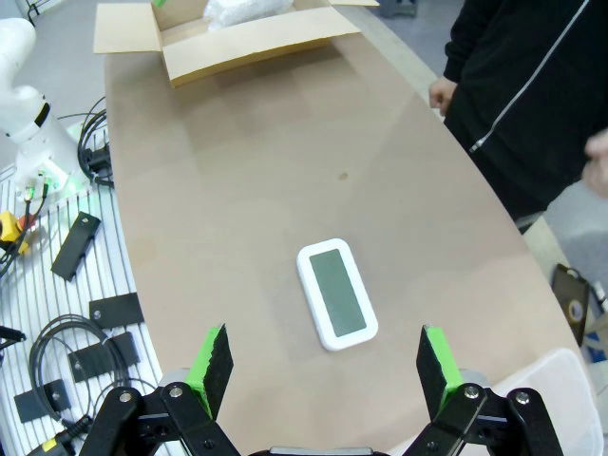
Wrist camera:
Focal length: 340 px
> please estimate depth for the floor located at [57, 313]
In cm, please.
Roughly 56.9 cm.
> So how far away from us is the clock located at [337, 293] in this picture, in cm?
Roughly 42.0 cm.
> the depth at the spot at [99, 82], in cm?
Roughly 191.6 cm.
> Looking at this photo, what's the depth of the spot at [293, 240], in cm?
Roughly 49.6 cm.
> Who's farther from the camera here, the spot at [168, 405] or the spot at [464, 97]?
The spot at [464, 97].
> the spot at [93, 256] further from lens than the spot at [432, 30]
True or false?
False.
